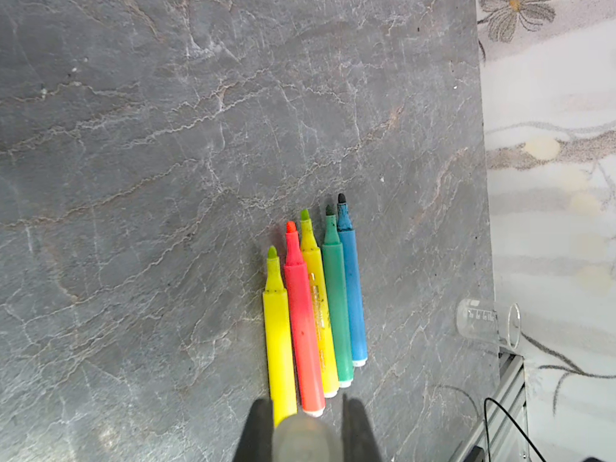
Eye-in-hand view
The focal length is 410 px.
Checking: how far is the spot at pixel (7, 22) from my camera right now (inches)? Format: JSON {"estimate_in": 6.0}
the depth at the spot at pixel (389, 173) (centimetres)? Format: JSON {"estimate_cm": 36.9}
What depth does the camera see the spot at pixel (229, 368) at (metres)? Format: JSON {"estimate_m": 0.241}
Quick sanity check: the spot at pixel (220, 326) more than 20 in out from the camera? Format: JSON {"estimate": false}
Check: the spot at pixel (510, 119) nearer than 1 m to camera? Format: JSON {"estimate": true}
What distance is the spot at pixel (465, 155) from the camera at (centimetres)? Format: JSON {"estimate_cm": 50.2}
